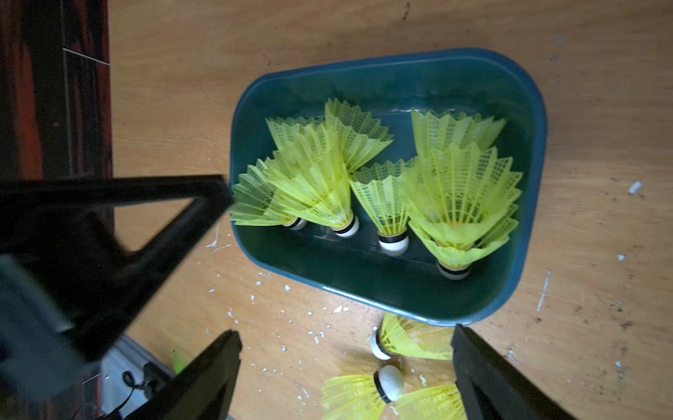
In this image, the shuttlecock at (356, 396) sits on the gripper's right.
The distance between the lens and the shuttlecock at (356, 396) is 227 mm.
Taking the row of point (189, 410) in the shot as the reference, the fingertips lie above it.
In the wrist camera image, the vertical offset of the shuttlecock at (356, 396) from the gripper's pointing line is 165 mm down.
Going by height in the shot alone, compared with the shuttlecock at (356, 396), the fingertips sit higher.
